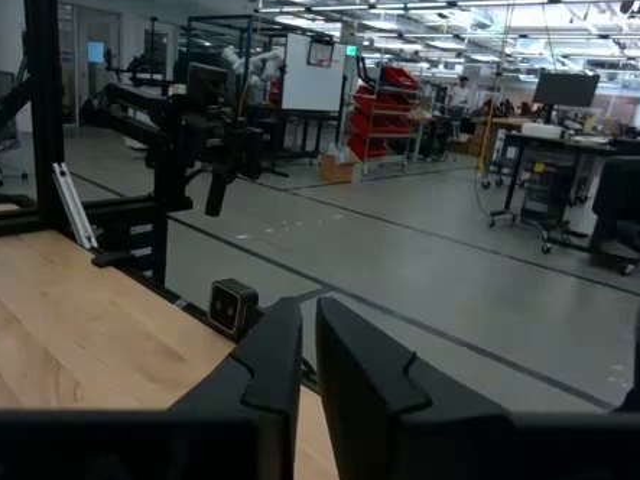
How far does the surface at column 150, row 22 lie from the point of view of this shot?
16.2 feet.
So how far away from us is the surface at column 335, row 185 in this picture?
17.4 feet.
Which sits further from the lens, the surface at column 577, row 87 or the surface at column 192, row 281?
The surface at column 577, row 87.
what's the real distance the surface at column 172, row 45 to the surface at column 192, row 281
12.0 feet.
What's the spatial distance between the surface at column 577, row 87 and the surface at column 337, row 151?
7.6 feet.
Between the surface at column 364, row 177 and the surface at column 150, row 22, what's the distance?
9.8 feet.
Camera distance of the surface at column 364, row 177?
18.9 feet.
